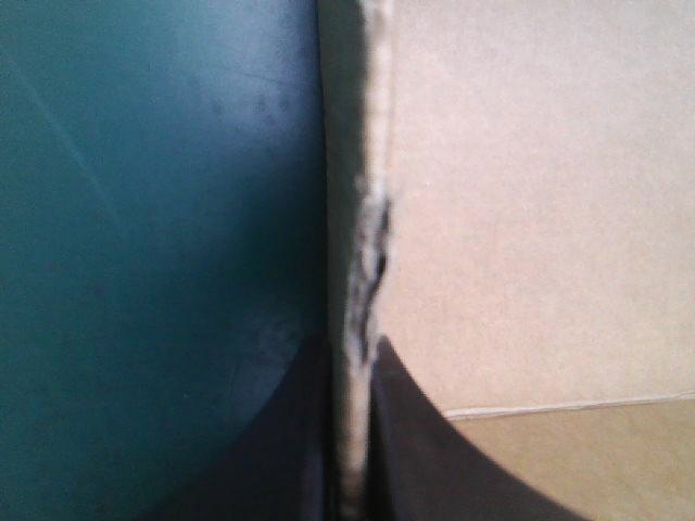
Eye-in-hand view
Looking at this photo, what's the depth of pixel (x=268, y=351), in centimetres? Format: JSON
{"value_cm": 18.8}
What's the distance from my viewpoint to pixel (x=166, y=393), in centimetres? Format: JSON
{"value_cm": 18.6}
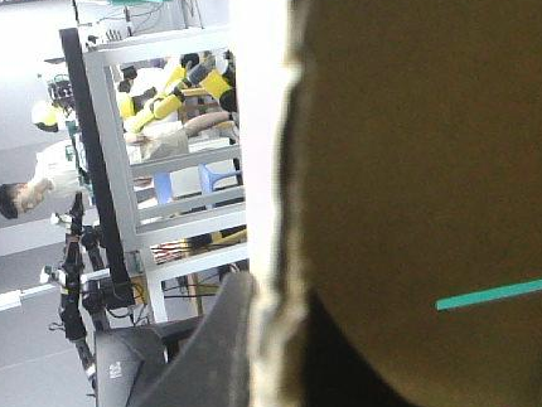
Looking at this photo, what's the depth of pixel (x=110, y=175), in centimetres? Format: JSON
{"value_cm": 157.6}
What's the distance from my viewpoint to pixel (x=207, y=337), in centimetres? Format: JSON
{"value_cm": 9.2}
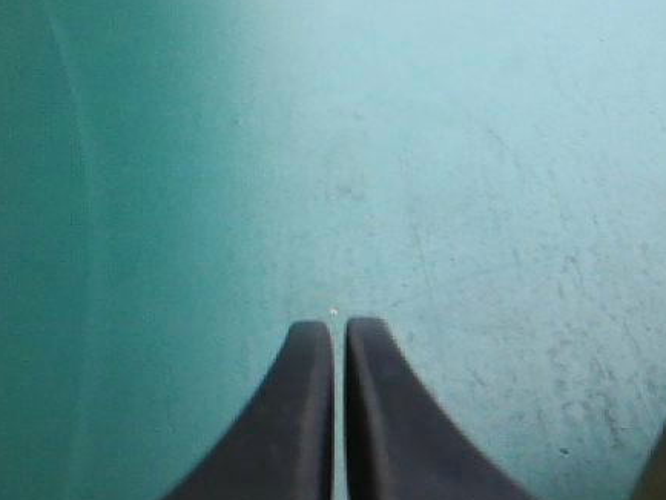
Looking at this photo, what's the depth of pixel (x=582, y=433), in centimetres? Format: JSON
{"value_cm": 33.8}
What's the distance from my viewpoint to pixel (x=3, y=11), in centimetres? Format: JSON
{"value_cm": 44.2}
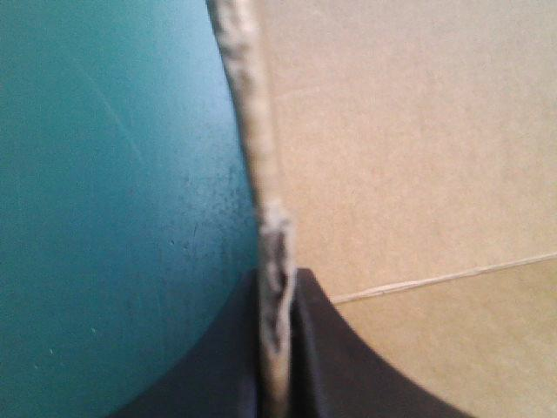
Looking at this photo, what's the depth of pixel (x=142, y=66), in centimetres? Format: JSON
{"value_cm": 31.5}
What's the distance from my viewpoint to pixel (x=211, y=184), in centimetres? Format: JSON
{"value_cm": 30.8}
